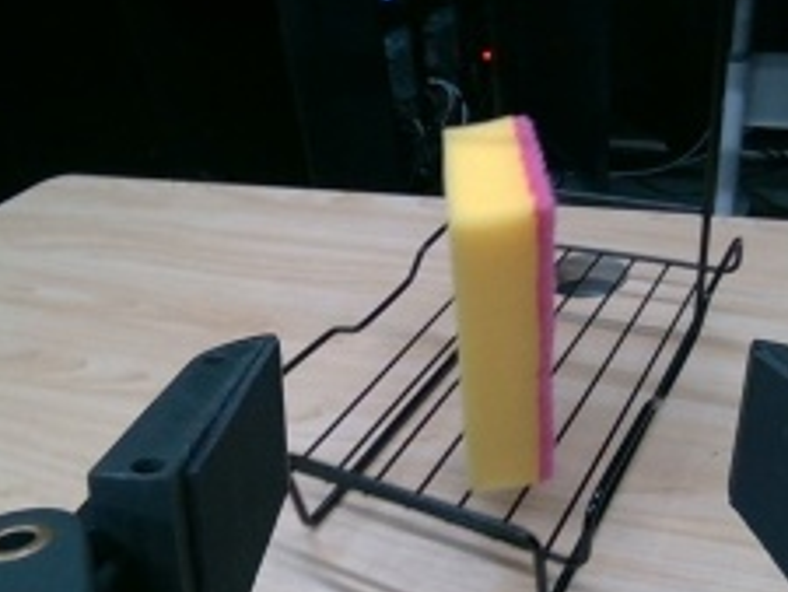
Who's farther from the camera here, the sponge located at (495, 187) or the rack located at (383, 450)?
rack
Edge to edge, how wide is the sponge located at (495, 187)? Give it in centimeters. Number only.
2.7
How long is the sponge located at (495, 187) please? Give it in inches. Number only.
4.9
